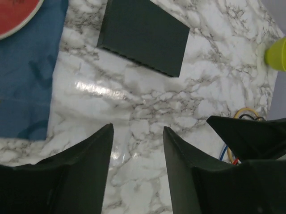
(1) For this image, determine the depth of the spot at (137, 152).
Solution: 33.0 cm
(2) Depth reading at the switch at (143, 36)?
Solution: 27.9 cm
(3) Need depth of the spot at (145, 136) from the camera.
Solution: 33.6 cm
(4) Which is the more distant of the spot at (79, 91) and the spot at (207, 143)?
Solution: the spot at (207, 143)
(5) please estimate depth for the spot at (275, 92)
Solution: 67.9 cm
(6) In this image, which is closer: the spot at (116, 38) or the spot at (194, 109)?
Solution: the spot at (116, 38)
